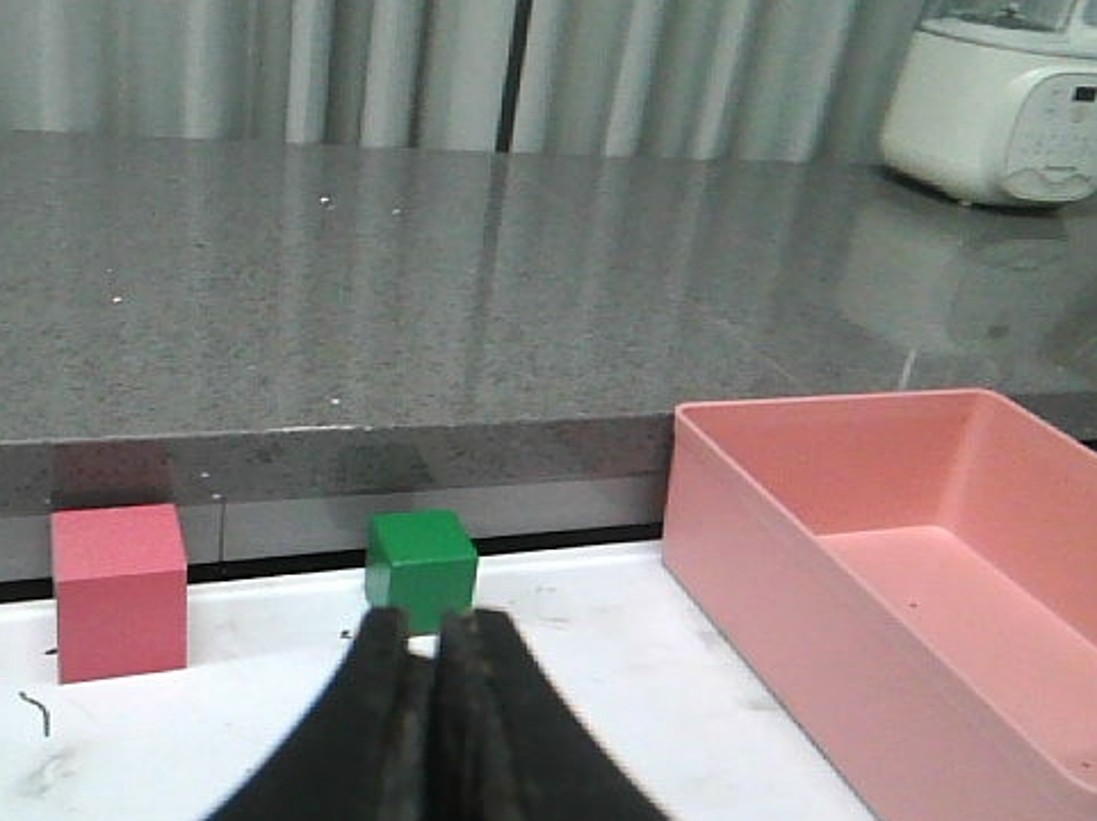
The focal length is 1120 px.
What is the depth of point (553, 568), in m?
0.671
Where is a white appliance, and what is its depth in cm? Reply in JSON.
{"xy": [1006, 110], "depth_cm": 116.0}
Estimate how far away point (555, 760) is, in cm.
8.7
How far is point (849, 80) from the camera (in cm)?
135.8
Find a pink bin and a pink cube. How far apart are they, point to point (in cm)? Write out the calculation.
Pink bin: at (940, 578), depth ≈ 70.8 cm
Pink cube: at (119, 559), depth ≈ 53.1 cm
Difference across the image ≈ 46.6 cm
Depth difference = 70.8 - 53.1 = 17.7 cm
Distance = √(difference across the image² + depth difference²) = √(46.6² + 17.7²) = 49.8 cm
